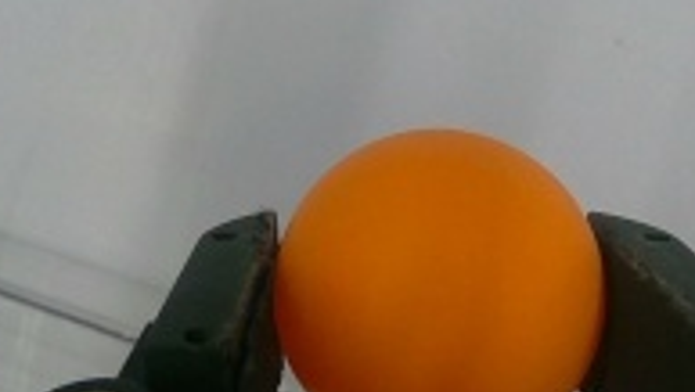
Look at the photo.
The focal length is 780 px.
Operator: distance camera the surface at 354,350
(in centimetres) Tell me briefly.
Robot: I'd estimate 7.3 cm.
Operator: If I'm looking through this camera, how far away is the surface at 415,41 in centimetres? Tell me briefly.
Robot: Close to 23.0 cm.
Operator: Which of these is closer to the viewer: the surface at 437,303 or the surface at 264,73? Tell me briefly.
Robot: The surface at 437,303 is closer to the camera.
